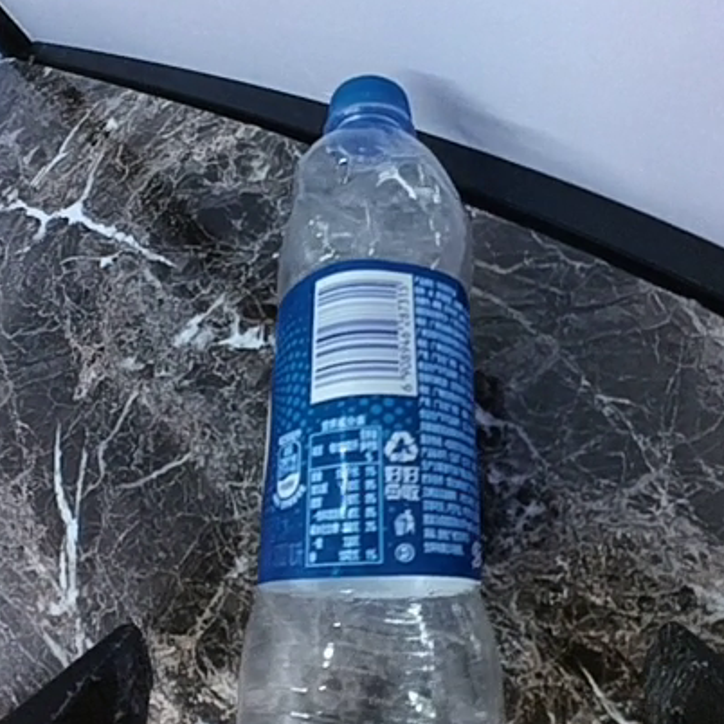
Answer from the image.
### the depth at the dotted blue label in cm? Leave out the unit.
13.1

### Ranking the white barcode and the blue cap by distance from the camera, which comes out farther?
blue cap

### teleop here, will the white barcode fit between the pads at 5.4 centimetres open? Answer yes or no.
Yes

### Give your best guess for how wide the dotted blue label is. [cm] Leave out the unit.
5.0

